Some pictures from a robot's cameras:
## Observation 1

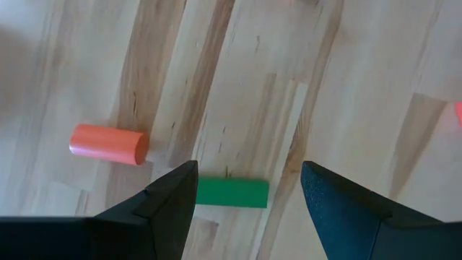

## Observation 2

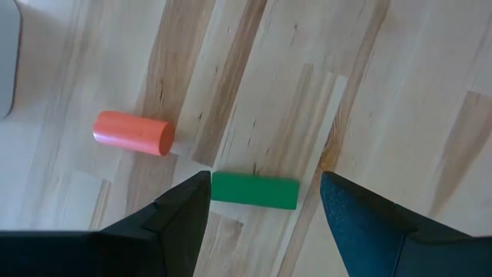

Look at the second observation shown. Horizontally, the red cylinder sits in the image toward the left.
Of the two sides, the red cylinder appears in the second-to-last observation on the left.
